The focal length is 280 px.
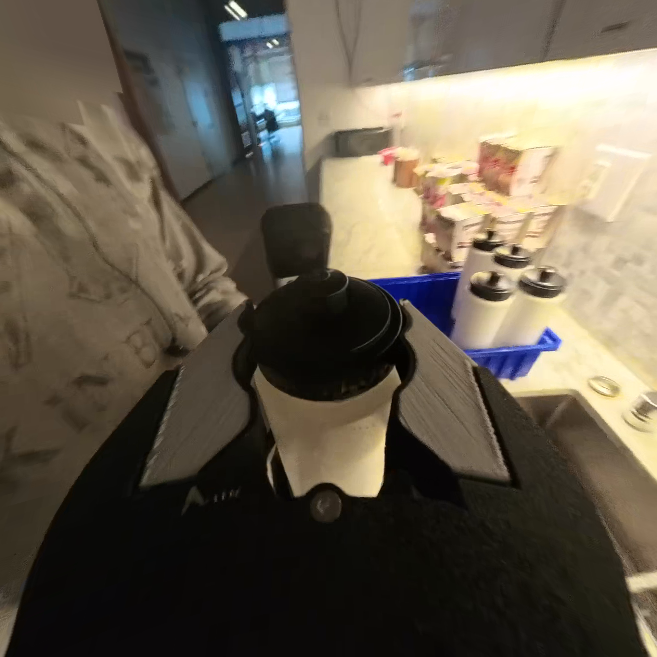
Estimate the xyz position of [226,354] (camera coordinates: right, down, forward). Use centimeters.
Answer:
(-3.5, 0.9, 9.5)

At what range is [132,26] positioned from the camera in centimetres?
379.4

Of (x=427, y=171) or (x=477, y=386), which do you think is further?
(x=427, y=171)

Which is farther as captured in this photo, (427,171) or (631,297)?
(427,171)

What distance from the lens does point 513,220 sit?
64.4 centimetres

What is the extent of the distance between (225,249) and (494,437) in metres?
3.579

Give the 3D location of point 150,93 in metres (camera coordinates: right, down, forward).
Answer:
(-2.645, -3.482, 4.085)

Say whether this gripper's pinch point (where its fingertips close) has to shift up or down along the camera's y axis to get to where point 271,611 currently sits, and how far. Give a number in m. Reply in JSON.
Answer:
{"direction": "down", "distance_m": 0.055}

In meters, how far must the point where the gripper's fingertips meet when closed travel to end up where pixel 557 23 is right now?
0.377

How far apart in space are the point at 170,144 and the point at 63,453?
5909 millimetres

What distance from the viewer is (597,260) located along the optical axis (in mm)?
587

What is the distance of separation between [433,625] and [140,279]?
0.283 metres

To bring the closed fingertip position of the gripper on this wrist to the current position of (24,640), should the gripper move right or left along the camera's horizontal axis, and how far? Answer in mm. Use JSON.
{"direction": "left", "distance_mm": 44}

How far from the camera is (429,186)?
1031 mm

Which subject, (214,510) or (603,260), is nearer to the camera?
(214,510)

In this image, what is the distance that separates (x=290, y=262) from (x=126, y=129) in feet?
0.866

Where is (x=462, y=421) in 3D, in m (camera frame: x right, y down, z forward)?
(0.035, 0.025, 0.072)

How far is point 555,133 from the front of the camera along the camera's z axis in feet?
2.209

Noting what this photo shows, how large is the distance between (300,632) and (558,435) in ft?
2.462

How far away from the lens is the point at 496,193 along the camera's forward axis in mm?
762

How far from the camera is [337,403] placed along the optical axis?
110 mm

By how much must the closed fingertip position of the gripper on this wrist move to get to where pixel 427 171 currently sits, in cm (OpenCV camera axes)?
(36.9, -57.2, 87.7)

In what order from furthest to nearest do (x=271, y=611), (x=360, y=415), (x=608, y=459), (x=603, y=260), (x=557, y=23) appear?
(x=603, y=260), (x=608, y=459), (x=557, y=23), (x=360, y=415), (x=271, y=611)

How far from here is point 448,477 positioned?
62 millimetres

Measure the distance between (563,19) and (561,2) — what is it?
0.053 feet

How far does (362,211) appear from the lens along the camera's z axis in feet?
4.495

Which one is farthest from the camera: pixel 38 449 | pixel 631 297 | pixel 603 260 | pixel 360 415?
pixel 603 260
